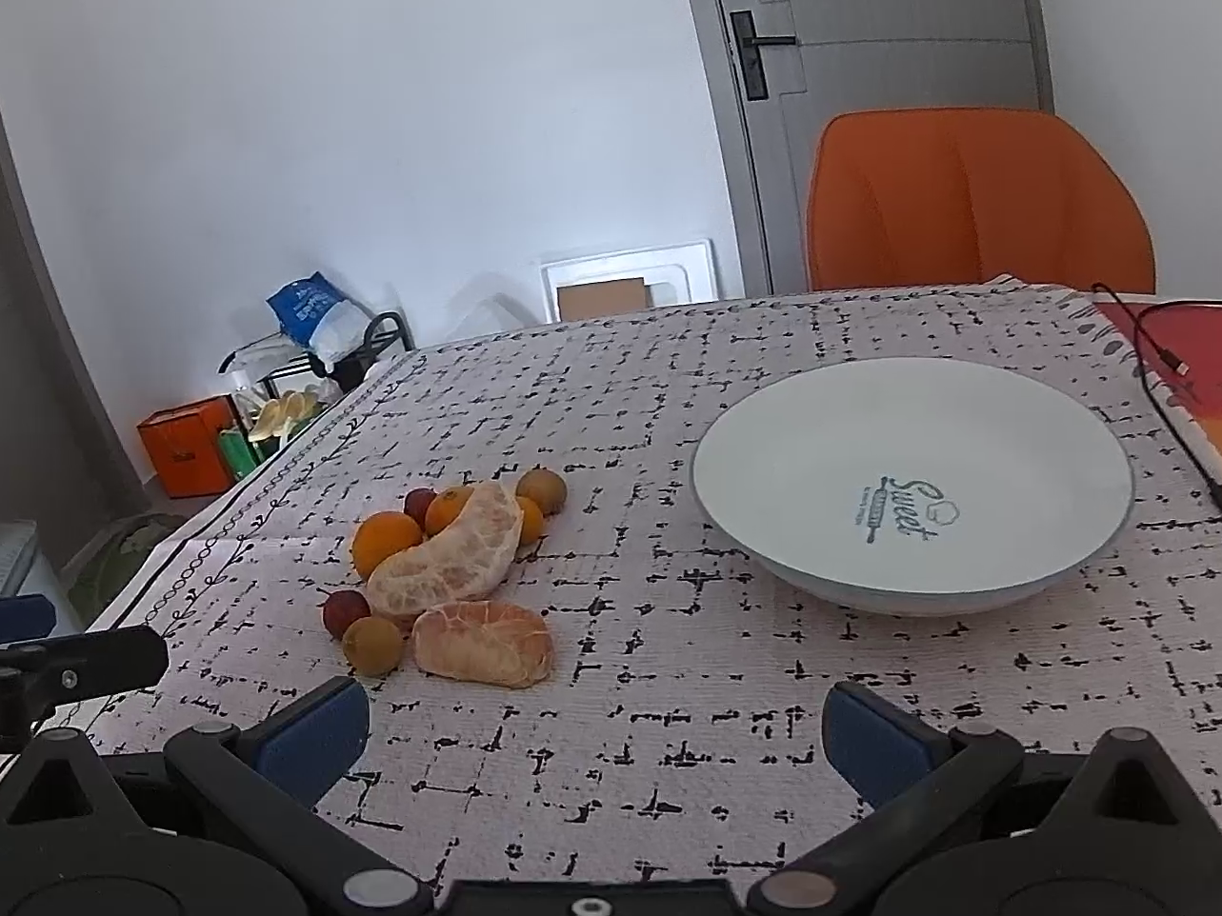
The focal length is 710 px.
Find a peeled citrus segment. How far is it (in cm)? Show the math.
Pixel: (494, 644)
Opposite edges: (477, 680), (489, 601)
Span in pixels = sqrt((489 - 477)^2 + (680 - 601)^2) = 80 px
Real span: about 3.4 cm
Depth = focal length * real span / span in pixels = 710 * 3.4 / 80 = 30.2 cm
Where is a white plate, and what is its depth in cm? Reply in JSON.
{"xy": [886, 485], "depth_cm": 33.1}
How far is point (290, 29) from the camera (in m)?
1.564
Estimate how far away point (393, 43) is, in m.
1.570
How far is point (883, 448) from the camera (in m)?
0.353
